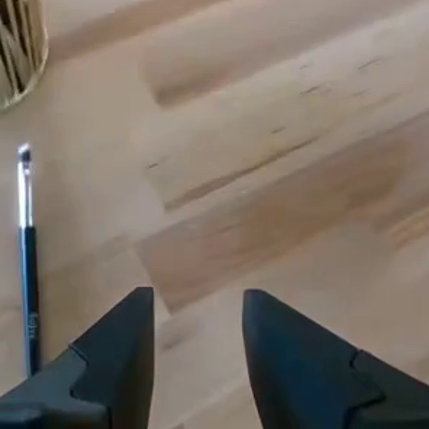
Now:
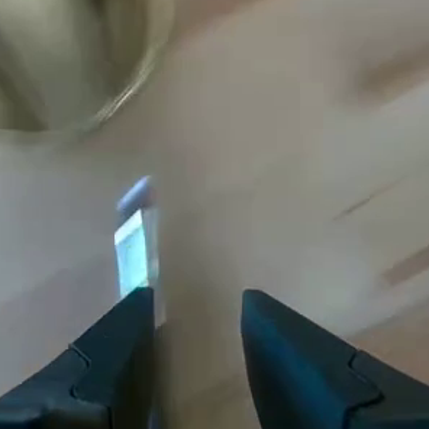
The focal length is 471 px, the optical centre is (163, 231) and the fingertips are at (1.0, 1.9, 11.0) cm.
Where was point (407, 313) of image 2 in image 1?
[180, 225]
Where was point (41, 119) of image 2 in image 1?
out of view
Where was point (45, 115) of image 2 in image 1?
out of view
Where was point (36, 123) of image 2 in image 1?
out of view
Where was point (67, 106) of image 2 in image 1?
out of view
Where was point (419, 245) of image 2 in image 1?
[187, 188]
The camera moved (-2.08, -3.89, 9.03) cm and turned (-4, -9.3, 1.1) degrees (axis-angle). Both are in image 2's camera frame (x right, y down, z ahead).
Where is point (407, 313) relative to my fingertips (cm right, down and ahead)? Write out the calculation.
Same point in image 1: (180, 225)
Lens distortion: small
With the camera's turn undone = (180, 225) rotated by (4, 9.3, -1.1) degrees = (257, 190)
Shift in x = 257 - 407 = -150 px
Pixels from centre = 257 - 163 = 94 px
Depth = (focal length * move right - pixels from centre * move ahead) / shift = (471 * (-2.08) - 94 * 9.03) / (-150) = (-979.68 - 848.82) / (-150) = -1828.5 / (-150) = 12.2 cm
Right of the camera = (x - centre x) * depth / focal length = (407 - 163) * 12.2 / 471 = 6.3 cm
Down from the camera = (y - centre y) * depth / focal length = (313 - 231) * 12.2 / 471 = 2.1 cm
Offset = (right, down, depth) - fingertips = (6.3, 2.1, 12.2) - (1.0, 1.9, 11.0) = (5.3, 0.2, 1.2) cm
Would the fingertips close on that exact spot? no
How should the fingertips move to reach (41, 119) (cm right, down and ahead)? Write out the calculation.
Same point in image 1: out of view, so can't triangulate
Depth by eye ≈ 11.2 cm
Right of the camera = (x - centre x) * depth / focal length = (41 - 163) * 11.2 / 471 = -2.9 cm
Down from the camera = (y - centre y) * depth / focal length = (119 - 231) * 11.2 / 471 = -2.7 cm
Offset = (right, down, depth) - fingertips = (-2.9, -2.7, 11.2) - (1.0, 1.9, 11.0) = (-3.9, -4.6, 0.2) cm
Would the fingertips close on that exact spot? no
